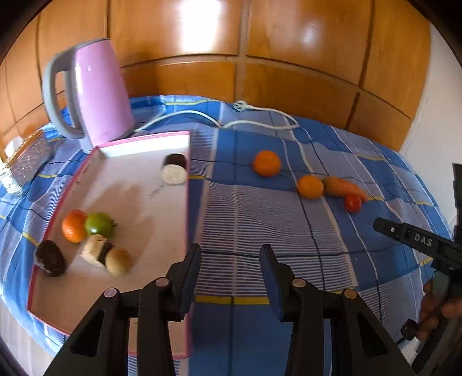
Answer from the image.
If a sideways scanning beam hits the orange fruit seen at x=267, y=162 after the green tomato seen at x=100, y=224, is it travelling toward the right or left? -> Right.
Towing the green tomato seen at x=100, y=224 and the orange fruit seen at x=267, y=162 away from the lens together, is the orange fruit seen at x=267, y=162 the trailing one? -> No.
Taking the top-left corner as the origin, which would have the maximum y pixel coordinate, the green tomato seen at x=100, y=224 or the orange fruit seen at x=267, y=162? -> The green tomato.
Suppose the image is rotated so its left edge becomes the top edge. Would the orange fruit seen at x=267, y=162 be below or above the green tomato seen at x=100, y=224? -> Below.
If a horizontal line sweeps down the photo from its top edge, which would it touch first, the orange fruit seen at x=267, y=162 or the green tomato seen at x=100, y=224? -> The orange fruit.
